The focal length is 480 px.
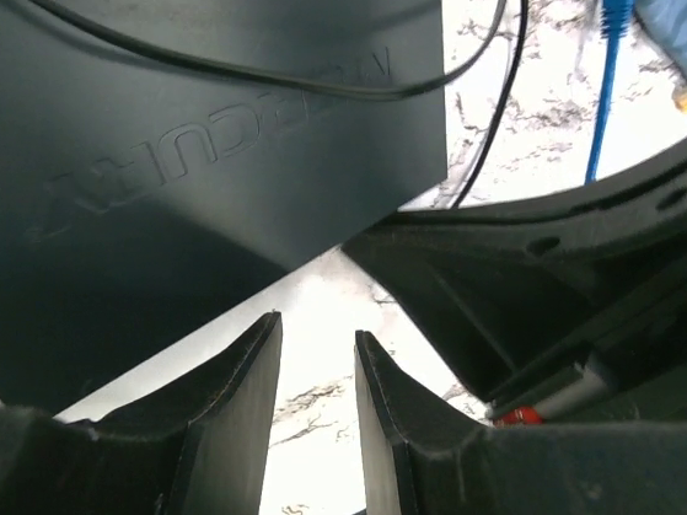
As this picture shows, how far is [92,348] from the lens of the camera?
4.52 inches

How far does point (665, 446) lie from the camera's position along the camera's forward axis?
0.109ft

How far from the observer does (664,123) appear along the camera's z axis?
37.7cm

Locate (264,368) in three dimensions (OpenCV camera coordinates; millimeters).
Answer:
(-21, 30, 128)

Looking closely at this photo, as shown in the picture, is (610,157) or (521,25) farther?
(610,157)

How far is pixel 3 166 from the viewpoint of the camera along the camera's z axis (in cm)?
9.0

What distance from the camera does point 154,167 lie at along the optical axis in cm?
11.0

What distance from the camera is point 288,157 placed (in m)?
0.14

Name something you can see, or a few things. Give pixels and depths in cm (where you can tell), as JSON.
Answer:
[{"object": "switch", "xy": [183, 149], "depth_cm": 11.4}, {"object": "blue cable", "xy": [607, 75]}]

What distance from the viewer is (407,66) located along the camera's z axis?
15.3 centimetres

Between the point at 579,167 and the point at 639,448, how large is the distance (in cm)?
31.5

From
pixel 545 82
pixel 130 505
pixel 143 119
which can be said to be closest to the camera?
pixel 130 505

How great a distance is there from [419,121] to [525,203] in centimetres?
4.5

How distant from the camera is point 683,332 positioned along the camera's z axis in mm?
124

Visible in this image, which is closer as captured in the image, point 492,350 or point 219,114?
point 219,114

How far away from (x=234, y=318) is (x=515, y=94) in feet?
0.56

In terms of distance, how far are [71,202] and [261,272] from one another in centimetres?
5.6

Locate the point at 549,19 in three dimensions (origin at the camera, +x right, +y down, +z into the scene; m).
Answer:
(0.098, -0.113, 0.234)
